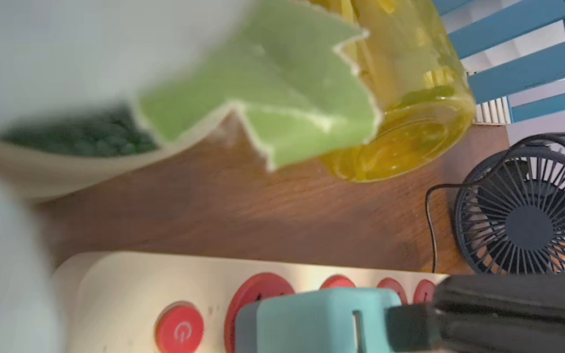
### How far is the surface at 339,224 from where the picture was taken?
Close to 26.1 centimetres.

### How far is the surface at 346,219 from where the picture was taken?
Close to 26.6 centimetres.

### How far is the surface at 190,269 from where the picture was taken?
Close to 15.0 centimetres.

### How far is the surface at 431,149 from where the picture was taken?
Close to 20.3 centimetres.

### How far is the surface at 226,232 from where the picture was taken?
Close to 20.2 centimetres.

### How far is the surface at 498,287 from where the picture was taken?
Close to 10.0 centimetres.

